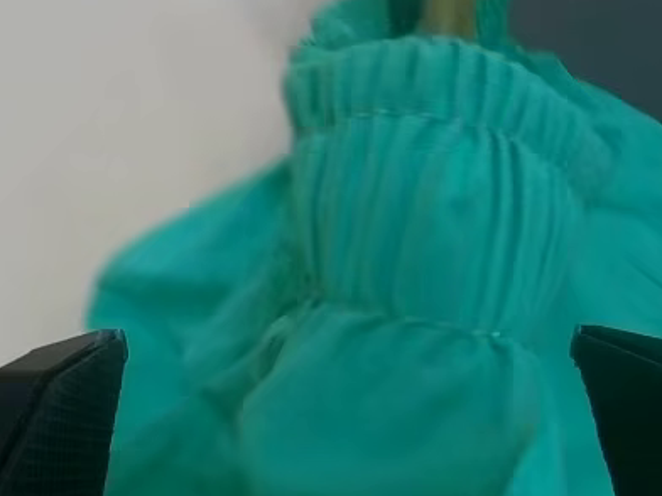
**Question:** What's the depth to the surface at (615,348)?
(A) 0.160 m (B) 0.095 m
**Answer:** (B) 0.095 m

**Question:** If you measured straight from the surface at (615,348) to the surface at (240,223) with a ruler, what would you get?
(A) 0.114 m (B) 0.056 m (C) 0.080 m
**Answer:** (A) 0.114 m

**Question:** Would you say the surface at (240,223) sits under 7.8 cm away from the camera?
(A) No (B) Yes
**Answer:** (A) No

